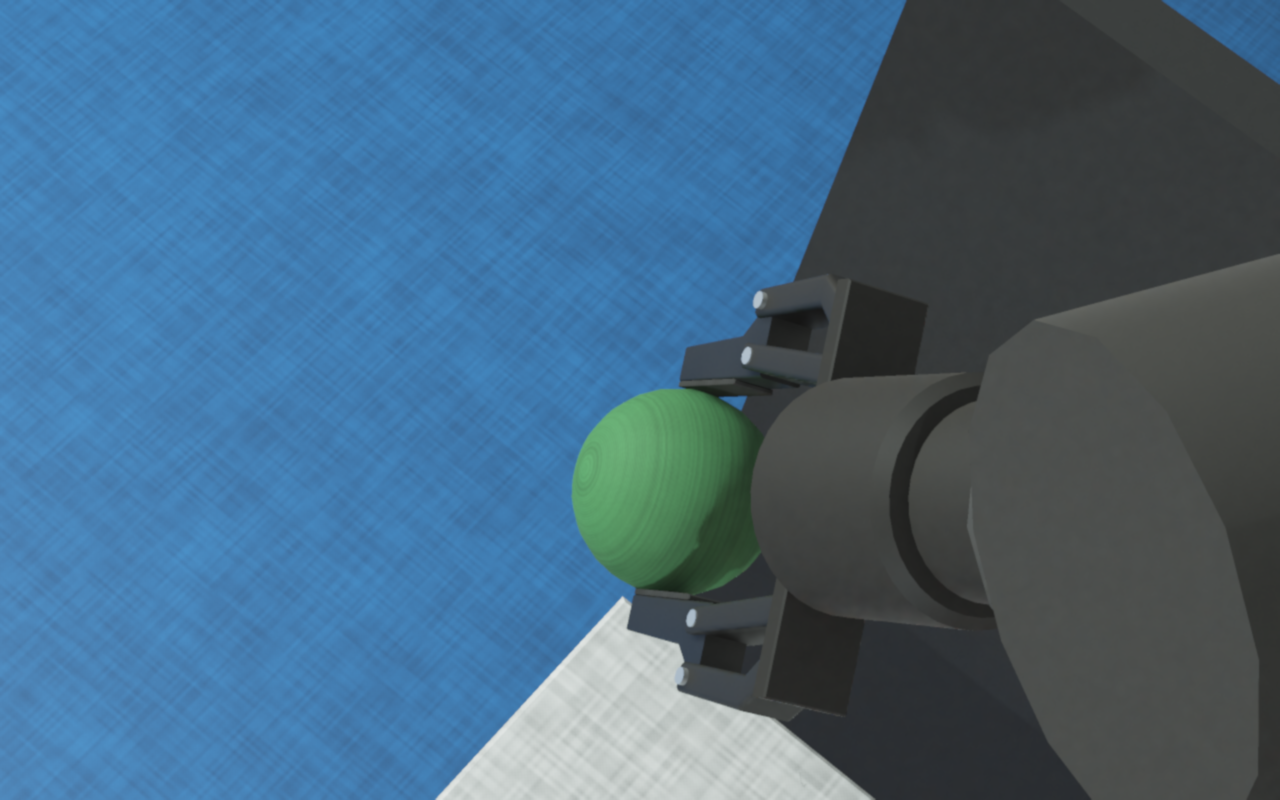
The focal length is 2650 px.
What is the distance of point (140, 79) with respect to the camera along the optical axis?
5.840ft

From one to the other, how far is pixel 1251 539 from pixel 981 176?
13.39 inches

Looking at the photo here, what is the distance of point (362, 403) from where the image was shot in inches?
66.50

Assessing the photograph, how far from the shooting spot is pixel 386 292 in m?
1.73

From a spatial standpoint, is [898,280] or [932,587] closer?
[932,587]

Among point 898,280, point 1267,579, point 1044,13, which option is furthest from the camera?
point 898,280

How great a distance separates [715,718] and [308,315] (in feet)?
2.85

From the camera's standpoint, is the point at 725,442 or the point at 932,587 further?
the point at 725,442

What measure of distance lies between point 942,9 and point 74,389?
3.424ft

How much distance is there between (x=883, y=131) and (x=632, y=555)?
0.15 meters

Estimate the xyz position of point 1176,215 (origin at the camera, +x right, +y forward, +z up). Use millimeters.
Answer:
(144, 713, 50)

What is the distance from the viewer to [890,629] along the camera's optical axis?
3.169 ft

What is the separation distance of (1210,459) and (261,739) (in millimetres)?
1198

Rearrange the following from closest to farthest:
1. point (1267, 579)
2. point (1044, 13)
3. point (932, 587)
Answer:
point (1267, 579)
point (932, 587)
point (1044, 13)

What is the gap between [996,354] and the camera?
488 millimetres

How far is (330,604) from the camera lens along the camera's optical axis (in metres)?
1.62

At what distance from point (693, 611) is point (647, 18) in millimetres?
1236

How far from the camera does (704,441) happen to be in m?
0.70

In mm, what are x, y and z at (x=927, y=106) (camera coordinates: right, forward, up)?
(81, 751, 83)

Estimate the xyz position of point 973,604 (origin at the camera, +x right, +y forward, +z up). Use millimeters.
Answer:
(74, 590, -45)

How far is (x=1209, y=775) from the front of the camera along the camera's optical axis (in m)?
0.45

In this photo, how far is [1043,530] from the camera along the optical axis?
0.49 metres

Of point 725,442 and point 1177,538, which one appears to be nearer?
point 1177,538
